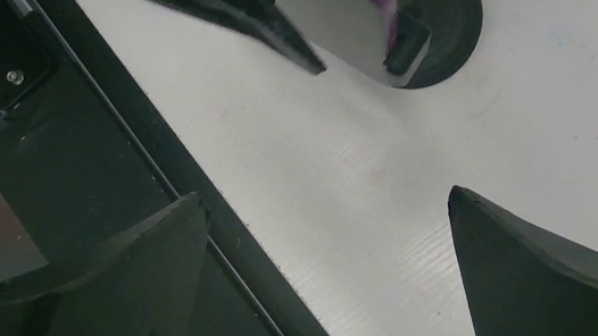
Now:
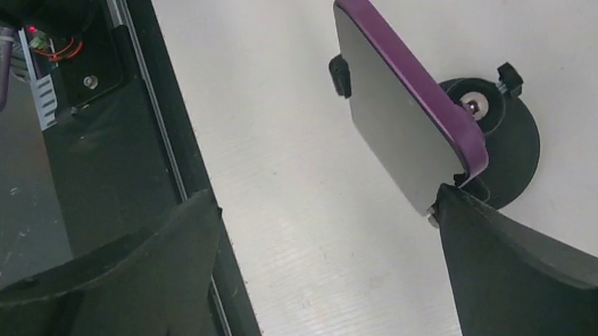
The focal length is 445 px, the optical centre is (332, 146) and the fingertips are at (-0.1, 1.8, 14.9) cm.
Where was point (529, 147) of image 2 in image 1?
out of view
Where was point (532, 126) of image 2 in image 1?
out of view
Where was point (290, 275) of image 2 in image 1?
[291, 201]
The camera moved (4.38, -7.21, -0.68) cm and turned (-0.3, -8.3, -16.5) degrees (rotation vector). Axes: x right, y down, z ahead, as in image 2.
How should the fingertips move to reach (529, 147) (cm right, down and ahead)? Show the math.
In image 1: out of view, so can't triangulate
Depth: about 34.9 cm
Right of the camera: about 15.6 cm
Down from the camera: about 0.0 cm
From the fingertips = (right, down, depth) - fingertips = (15.6, 0.0, 34.9) - (-0.1, 1.8, 14.9) = (15.7, -1.8, 20.0) cm
Between the fingers? no
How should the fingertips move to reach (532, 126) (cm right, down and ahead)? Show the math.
In image 1: out of view, so can't triangulate
Depth: about 35.0 cm
Right of the camera: about 15.9 cm
Down from the camera: about -1.6 cm
From the fingertips = (right, down, depth) - fingertips = (15.9, -1.6, 35.0) - (-0.1, 1.8, 14.9) = (16.0, -3.4, 20.1) cm
Between the fingers? no
